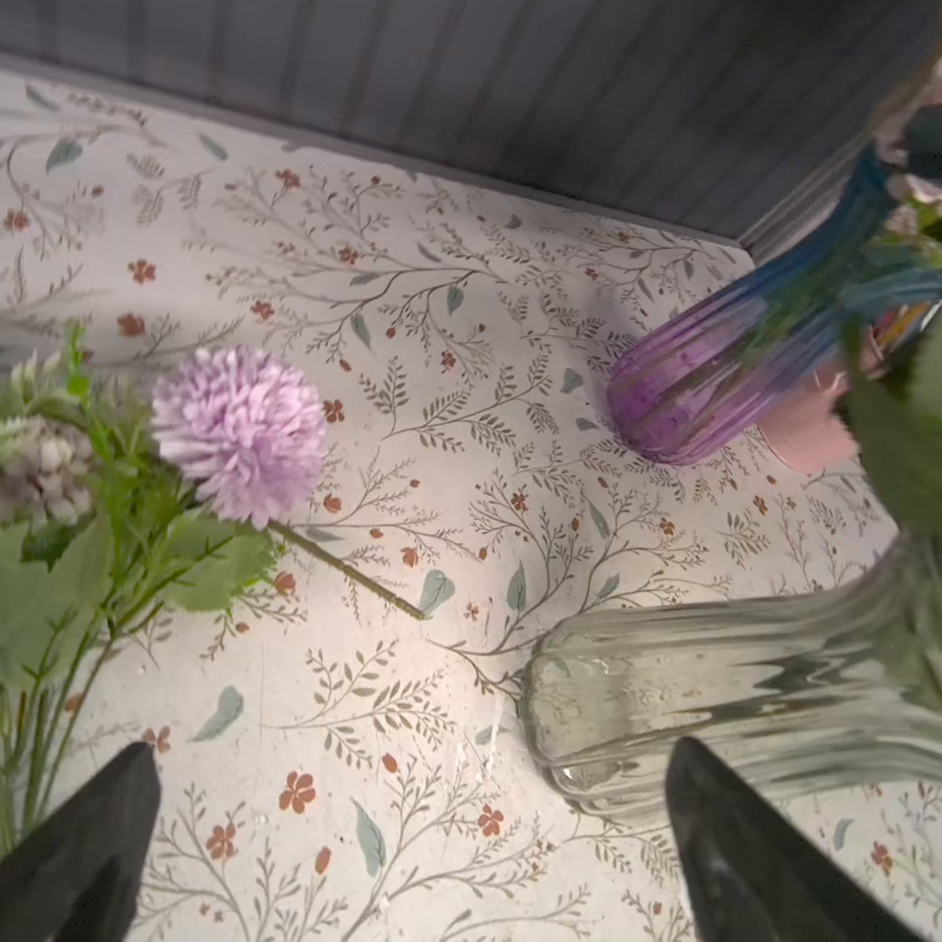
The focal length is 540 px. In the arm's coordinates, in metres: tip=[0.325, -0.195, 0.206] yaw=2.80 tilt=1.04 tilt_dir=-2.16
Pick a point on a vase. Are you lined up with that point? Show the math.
Vase: at (834, 689)
Spot straight below the gripper: (242, 788)
Error right in the picture ≈ 0.169 m
Error up in the picture ≈ 0.024 m
Picture right, in the arm's axes = (cos(yaw), sin(yaw)) = (cos(2.80), sin(2.80)) = (-0.942, 0.335)
Picture up, in the arm's axes = (-sin(yaw), cos(yaw)) = (-0.335, -0.942)
Move = error right × picture right + error up × picture up = 0.169 × (-0.942, 0.335) + 0.024 × (-0.335, -0.942) = (-0.167, 0.034) m
Goal = tip + move = (0.325, -0.195) + (-0.167, 0.034) = (0.158, -0.161) m
Distance to move = √((-0.167)² + 0.034²) = 0.170 m
Lined up (within 0.02 m)? 0.170 ≥ 0.02, so no
